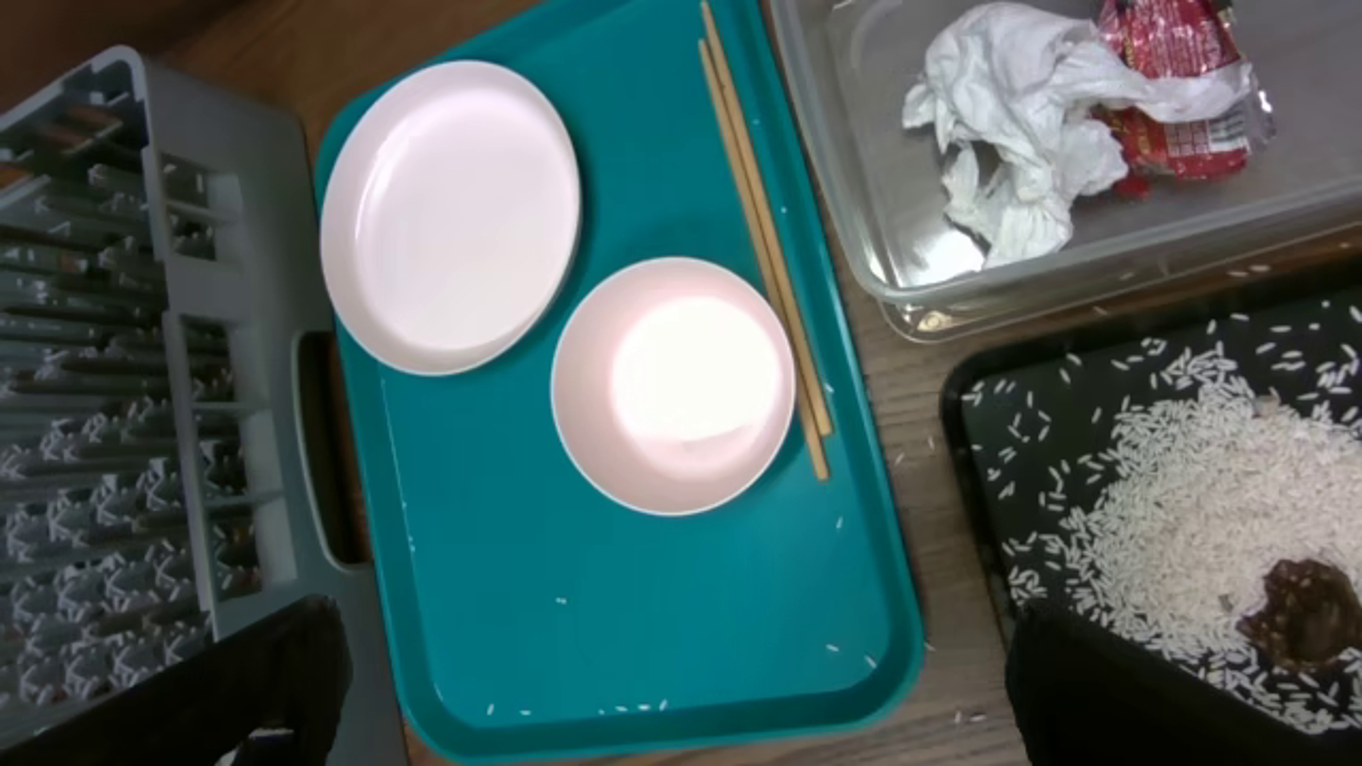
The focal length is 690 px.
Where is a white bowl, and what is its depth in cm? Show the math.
Location: (673, 360)
Endpoints: (673, 258), (673, 513)
Apparent size = 513 − 258 = 255 px
Physical size ≈ 13.0 cm
Depth = focal length × physical size / apparent size = 690 × 13.0 / 255 = 35.2 cm
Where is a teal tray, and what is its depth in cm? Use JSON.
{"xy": [731, 635], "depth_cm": 35.3}
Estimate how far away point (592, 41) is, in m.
0.399
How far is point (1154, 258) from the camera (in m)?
0.295
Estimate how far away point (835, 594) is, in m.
0.336
